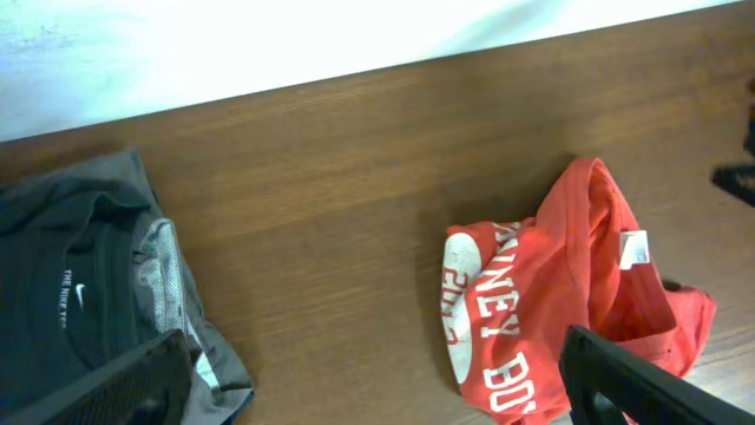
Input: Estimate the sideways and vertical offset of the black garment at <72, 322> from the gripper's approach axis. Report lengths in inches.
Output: 9.1 in to the left / 5.0 in down
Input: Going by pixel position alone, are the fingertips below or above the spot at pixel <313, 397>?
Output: Above
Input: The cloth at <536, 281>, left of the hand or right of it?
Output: Right
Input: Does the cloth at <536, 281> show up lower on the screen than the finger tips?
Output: No
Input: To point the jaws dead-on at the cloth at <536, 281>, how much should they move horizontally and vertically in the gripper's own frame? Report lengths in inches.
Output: 5.9 in to the right / 5.8 in down
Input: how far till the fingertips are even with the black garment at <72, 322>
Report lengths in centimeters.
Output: 14.9 cm
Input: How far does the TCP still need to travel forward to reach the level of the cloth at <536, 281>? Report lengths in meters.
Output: 0.229 m
